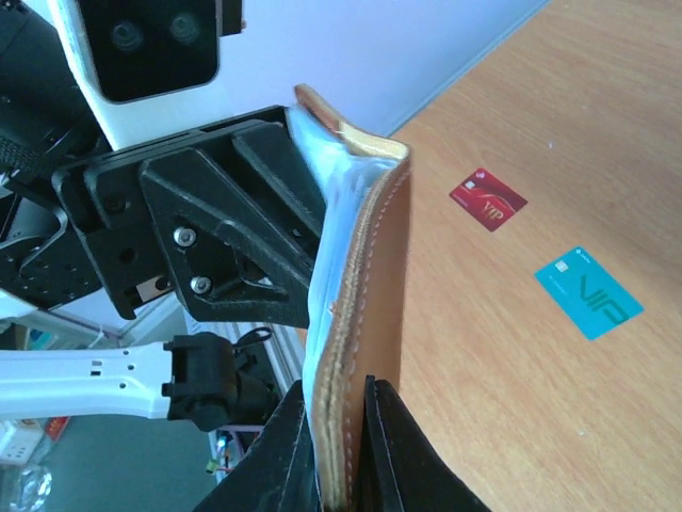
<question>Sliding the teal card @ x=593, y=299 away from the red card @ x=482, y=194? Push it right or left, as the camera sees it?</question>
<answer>Right</answer>
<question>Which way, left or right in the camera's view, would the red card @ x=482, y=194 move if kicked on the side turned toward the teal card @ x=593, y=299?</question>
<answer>Left</answer>
